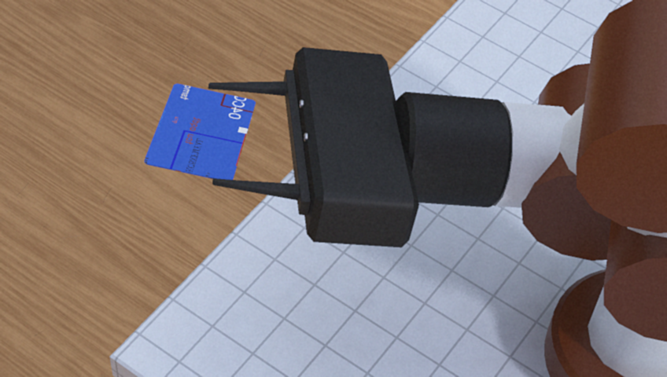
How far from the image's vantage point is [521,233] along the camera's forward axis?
97.3cm

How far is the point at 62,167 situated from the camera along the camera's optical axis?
6.557 ft

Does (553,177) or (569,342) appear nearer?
(553,177)

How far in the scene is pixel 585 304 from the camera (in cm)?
89.6

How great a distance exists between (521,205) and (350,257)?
16.2cm

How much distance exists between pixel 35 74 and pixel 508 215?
1301mm

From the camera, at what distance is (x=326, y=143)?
0.789m

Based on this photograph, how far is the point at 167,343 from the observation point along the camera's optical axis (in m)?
0.900

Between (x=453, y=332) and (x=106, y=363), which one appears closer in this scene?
(x=453, y=332)

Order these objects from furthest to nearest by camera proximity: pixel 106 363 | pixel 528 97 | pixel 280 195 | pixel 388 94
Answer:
pixel 106 363 > pixel 528 97 > pixel 388 94 > pixel 280 195

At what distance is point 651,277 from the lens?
748mm

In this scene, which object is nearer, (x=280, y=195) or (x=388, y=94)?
(x=280, y=195)

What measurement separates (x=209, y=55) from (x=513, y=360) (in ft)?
4.383

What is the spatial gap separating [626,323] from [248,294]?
10.85 inches

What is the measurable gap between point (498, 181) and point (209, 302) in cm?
23.5

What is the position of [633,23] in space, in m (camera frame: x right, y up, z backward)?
(0.162, 0.089, -0.703)

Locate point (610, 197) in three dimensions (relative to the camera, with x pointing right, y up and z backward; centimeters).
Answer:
(14.9, -0.5, -70.1)

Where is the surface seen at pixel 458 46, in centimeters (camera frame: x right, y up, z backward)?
(10.4, 11.8, -108.6)

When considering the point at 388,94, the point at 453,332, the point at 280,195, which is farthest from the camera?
the point at 453,332

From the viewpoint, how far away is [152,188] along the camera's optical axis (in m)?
1.983

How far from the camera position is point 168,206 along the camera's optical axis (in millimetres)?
1965

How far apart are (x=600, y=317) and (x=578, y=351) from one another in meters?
0.033

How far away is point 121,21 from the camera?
2.192m
